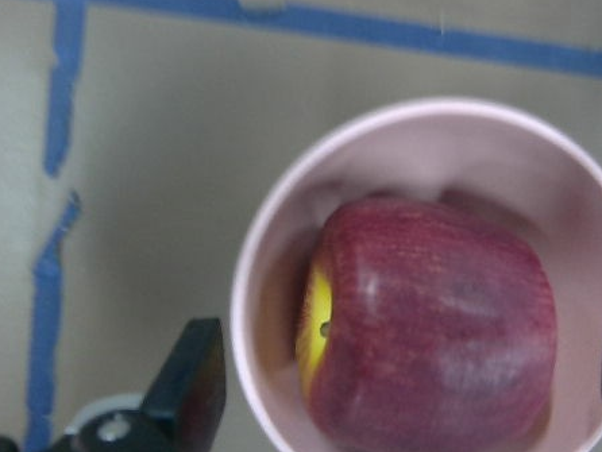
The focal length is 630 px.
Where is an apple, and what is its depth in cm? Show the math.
Pixel: (425, 343)
Edges: (301, 314), (555, 353)
Apparent span = √((555 − 301)² + (353 − 314)²) = 257 px
Physical span ≈ 7.4 cm
Depth = focal length × physical span / apparent span = 630 × 7.4 / 257 = 18.1 cm
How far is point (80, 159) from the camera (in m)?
0.215
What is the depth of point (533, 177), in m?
0.212
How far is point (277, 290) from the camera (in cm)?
19.5
